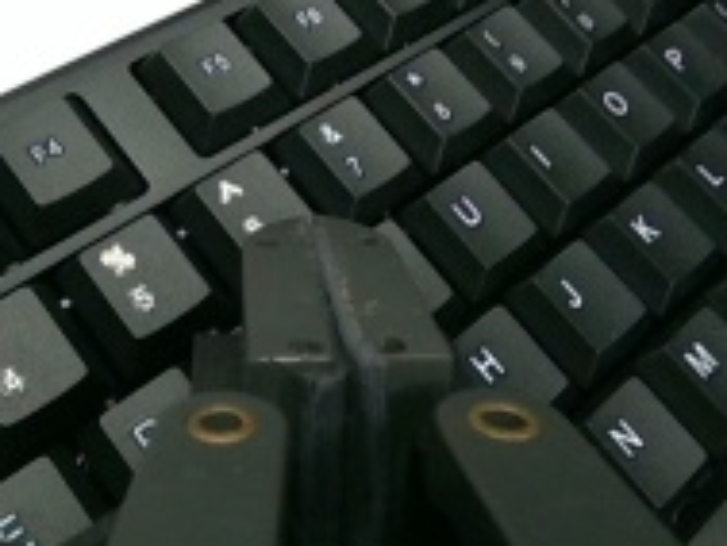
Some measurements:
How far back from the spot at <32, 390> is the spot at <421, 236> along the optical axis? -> 29 mm
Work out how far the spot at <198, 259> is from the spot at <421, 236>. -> 33 mm
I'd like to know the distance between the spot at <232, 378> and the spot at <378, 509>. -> 20 mm
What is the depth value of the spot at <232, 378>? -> 86 mm
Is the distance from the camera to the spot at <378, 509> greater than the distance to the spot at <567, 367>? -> no
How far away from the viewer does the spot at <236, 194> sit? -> 115 mm
